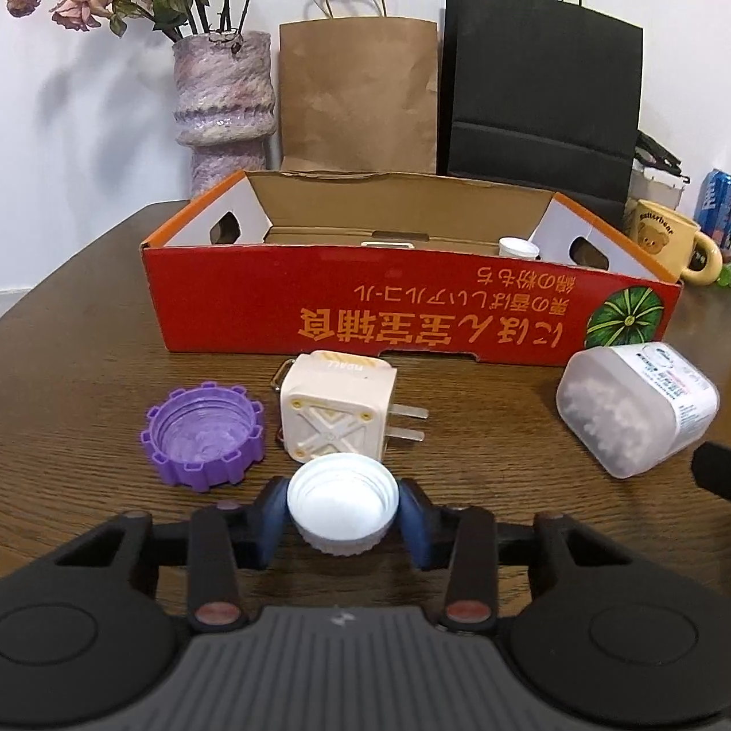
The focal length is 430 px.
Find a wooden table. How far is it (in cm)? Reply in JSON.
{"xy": [31, 413], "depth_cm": 20.6}
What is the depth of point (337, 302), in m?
0.226
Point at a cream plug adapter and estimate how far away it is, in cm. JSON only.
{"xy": [339, 413], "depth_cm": 16.2}
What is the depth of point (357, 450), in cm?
16.8
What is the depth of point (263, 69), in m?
0.417
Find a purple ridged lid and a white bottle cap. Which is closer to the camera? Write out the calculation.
Purple ridged lid: at (203, 435), depth ≈ 17.5 cm
White bottle cap: at (342, 505), depth ≈ 13.6 cm
Compare the depths: 13.6 < 17.5
Answer: white bottle cap
